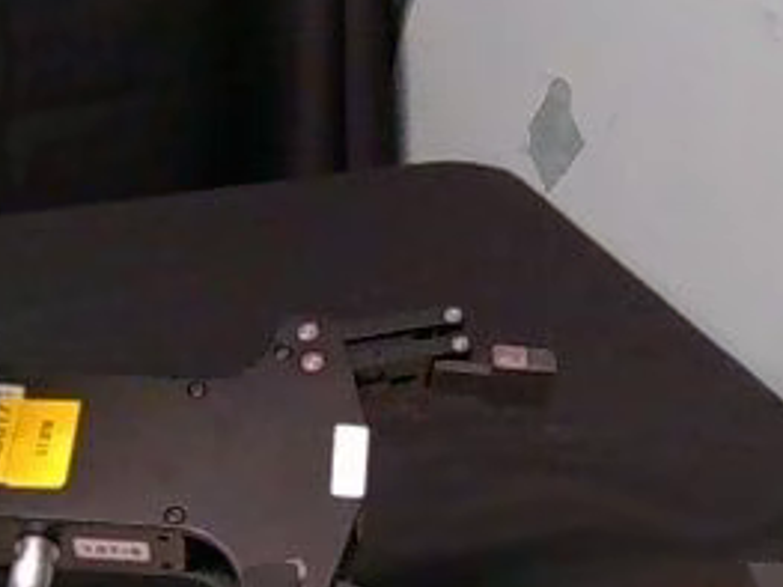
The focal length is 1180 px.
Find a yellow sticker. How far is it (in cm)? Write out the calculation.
Position in the image: (37, 439)
Opposite edges: (19, 490), (32, 399)
Size in pixels = √((32 - 19)² + (490 - 399)²) = 92 px
Physical size ≈ 2.4 cm
Depth = focal length · physical size / size in pixels = 1180 · 2.4 / 92 = 30.8 cm
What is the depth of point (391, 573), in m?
0.456
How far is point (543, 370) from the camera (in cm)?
32.9
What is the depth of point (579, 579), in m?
0.452
